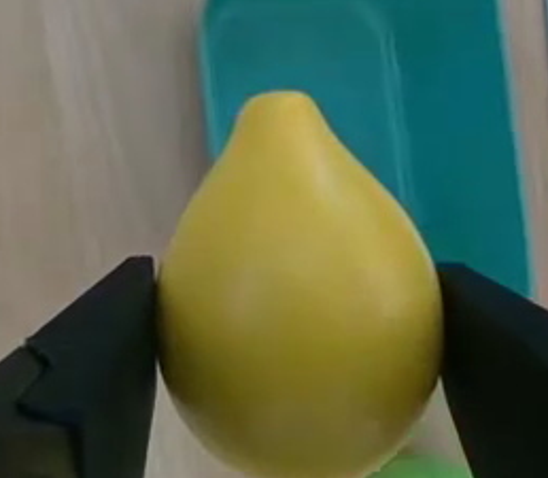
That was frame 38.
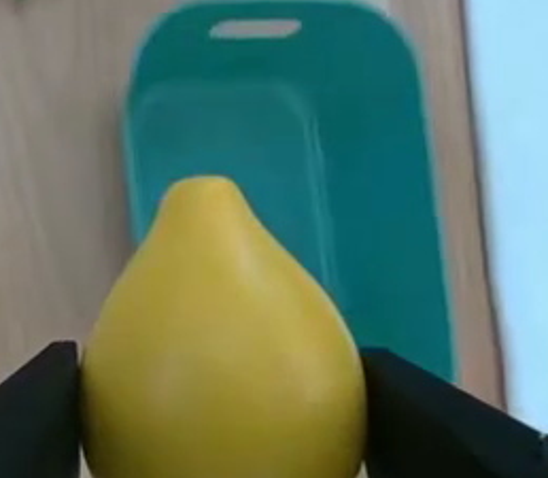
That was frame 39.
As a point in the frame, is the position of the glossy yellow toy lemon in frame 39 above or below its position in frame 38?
below
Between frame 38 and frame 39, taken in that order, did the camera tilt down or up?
up
